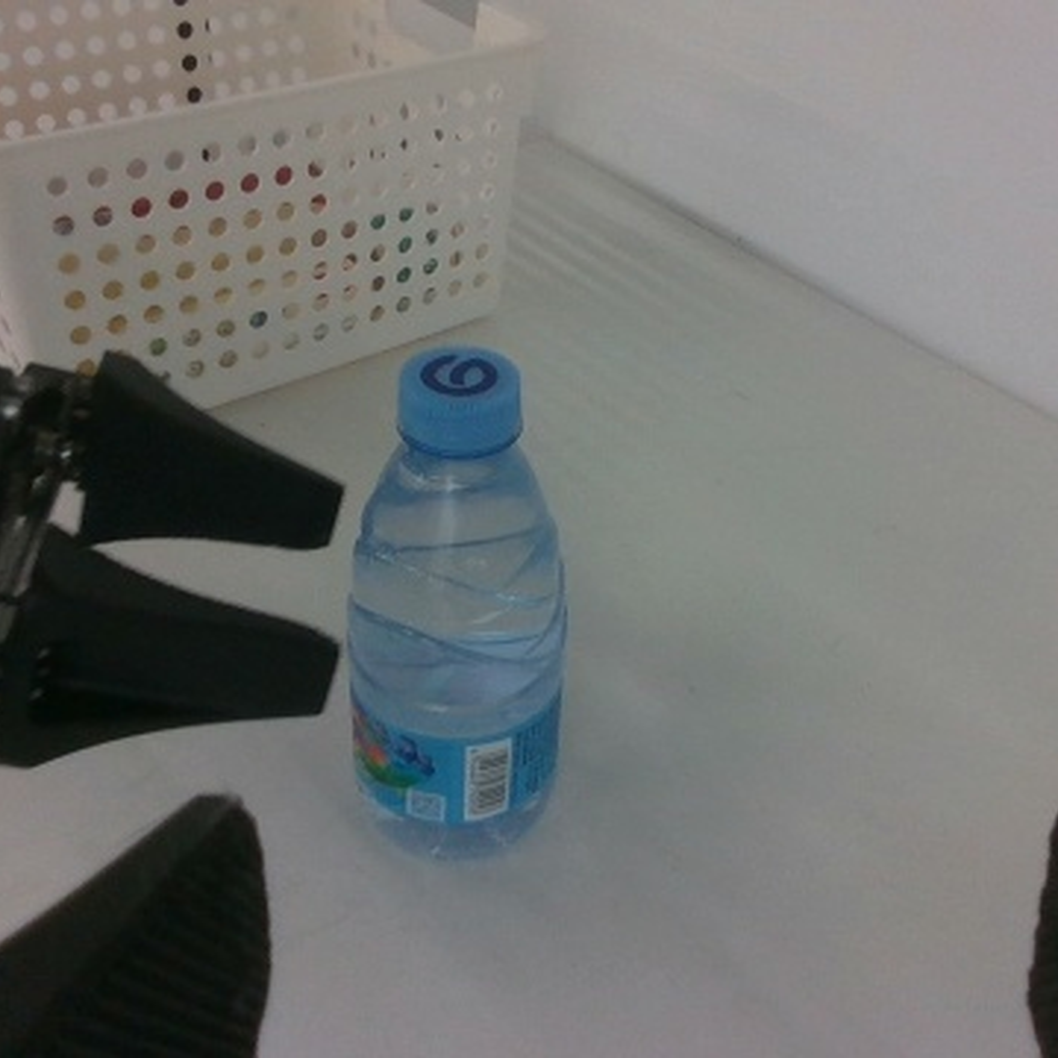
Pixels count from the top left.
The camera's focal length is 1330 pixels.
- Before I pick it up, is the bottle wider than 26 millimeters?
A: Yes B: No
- A
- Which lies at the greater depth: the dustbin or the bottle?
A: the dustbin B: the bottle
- A
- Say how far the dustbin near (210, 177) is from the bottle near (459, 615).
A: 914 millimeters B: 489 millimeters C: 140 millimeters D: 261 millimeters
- D
